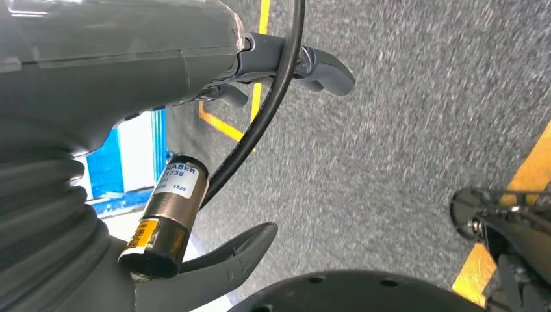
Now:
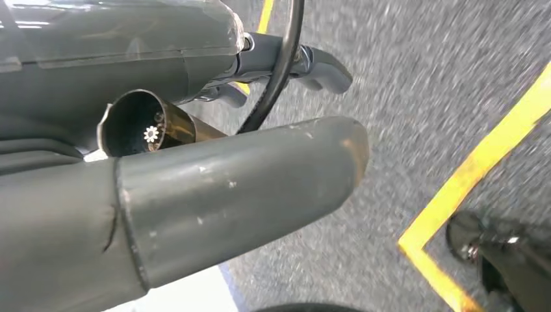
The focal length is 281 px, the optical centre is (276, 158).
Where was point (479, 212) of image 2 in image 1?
[480, 186]
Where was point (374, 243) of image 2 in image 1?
[381, 235]
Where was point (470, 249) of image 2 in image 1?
[475, 224]
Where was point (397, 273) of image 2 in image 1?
[408, 262]
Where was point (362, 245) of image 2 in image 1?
[369, 239]
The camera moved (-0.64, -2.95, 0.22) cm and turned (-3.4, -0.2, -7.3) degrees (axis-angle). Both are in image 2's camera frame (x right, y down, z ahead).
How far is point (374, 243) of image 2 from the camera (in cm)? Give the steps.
Same point in image 1: (381, 235)
Lens distortion: small
Corrected for the turn = (381, 235) rotated by (3.4, 0.2, 7.3) degrees = (371, 230)
Shift in y = 230 - 243 = -13 px
Pixels from centre = 230 - 158 = 72 px
Depth = (focal length × move down - pixels from centre × move ahead) / shift = (281 × (-2.95) - 72 × 0.22) / (-13) = (-828.95 - 15.84) / (-13) = -844.79 / (-13) = 65.0 cm
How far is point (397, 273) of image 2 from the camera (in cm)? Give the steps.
Same point in image 1: (408, 262)
Lens distortion: small
Corrected for the turn = (408, 262) rotated by (3.4, 0.2, 7.3) degrees = (393, 259)
Shift in y = 259 - 273 = -14 px
Pixels from centre = 259 - 158 = 101 px
Depth = (focal length × move down - pixels from centre × move ahead) / shift = (281 × (-2.95) - 101 × 0.22) / (-14) = (-828.95 - 22.22) / (-14) = -851.17 / (-14) = 60.8 cm
